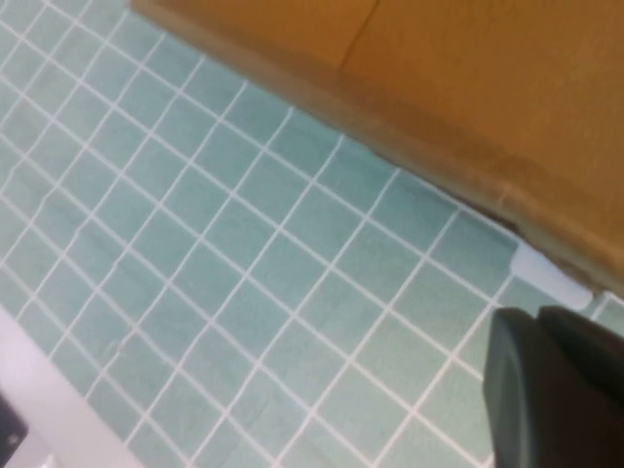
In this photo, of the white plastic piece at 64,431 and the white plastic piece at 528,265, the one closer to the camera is the white plastic piece at 528,265.
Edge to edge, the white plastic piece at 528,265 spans 1.6 cm.
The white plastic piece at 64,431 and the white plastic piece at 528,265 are 34.1 cm apart.
